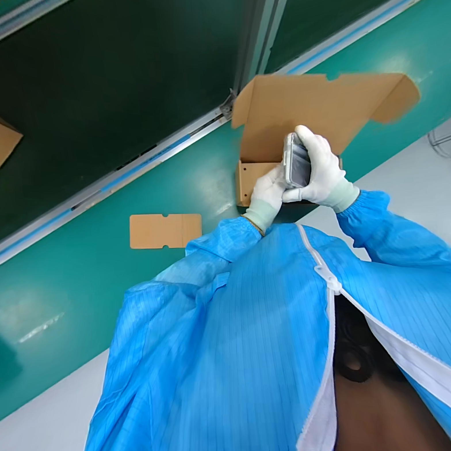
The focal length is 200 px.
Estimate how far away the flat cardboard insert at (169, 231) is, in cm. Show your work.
Edge pixels: (129, 231), (201, 231)
Real size ≈ 17.3 cm
Size in pixels = 201 - 129 = 72 px
Distance = focal length × real size / size in pixels = 200 × 17.3 / 72 = 48.1 cm
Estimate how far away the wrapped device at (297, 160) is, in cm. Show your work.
Edge pixels: (294, 132), (298, 188)
Real size ≈ 9.2 cm
Size in pixels = √((298 - 294)² + (188 - 132)²) = 56 px
Distance = focal length × real size / size in pixels = 200 × 9.2 / 56 = 32.9 cm
